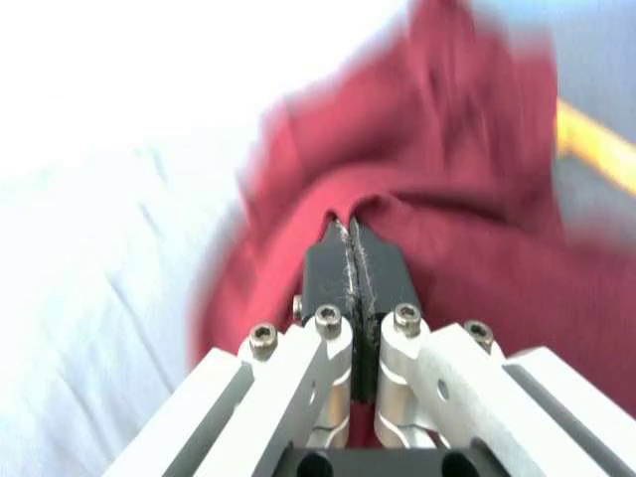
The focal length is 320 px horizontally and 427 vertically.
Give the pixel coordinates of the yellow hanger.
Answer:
(596, 149)

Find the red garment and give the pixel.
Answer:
(447, 199)

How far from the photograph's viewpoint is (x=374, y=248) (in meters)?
0.120
